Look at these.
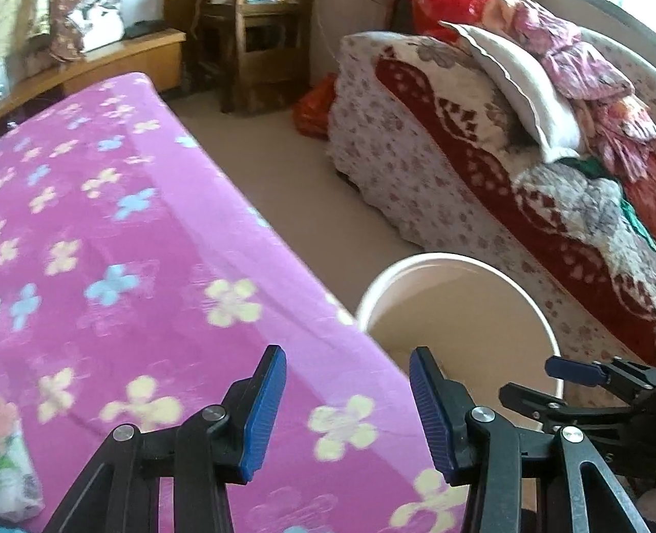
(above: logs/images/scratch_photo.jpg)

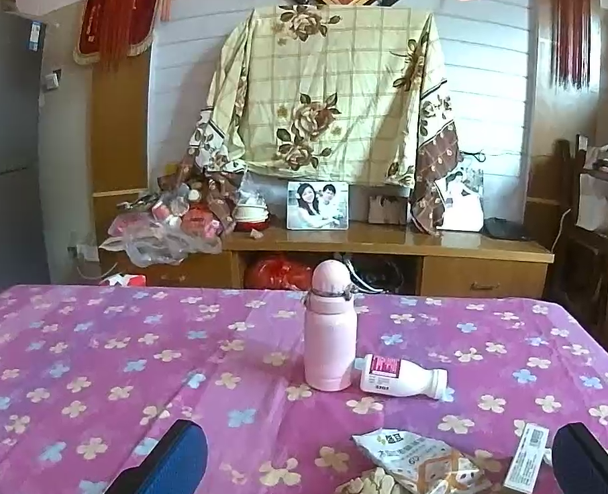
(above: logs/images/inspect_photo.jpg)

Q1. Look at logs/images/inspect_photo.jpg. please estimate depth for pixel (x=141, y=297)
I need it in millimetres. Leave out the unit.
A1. 882

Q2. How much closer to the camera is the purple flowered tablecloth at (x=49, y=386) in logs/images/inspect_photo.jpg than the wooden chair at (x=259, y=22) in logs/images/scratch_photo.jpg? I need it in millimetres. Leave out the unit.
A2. 489

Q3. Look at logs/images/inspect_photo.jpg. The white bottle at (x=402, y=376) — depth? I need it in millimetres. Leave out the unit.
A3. 481

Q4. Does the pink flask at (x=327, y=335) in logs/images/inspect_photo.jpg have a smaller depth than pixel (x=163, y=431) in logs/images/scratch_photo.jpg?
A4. No.

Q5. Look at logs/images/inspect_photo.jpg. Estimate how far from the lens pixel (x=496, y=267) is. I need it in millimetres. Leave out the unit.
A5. 1459

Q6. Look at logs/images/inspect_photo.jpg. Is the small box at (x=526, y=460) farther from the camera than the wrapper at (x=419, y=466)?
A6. No.

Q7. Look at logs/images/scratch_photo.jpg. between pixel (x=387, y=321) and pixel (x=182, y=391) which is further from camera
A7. pixel (x=387, y=321)

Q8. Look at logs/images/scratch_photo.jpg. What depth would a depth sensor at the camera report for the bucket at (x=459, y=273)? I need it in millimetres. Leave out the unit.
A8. 387

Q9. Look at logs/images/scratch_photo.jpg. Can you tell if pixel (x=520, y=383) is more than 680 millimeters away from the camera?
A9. No.

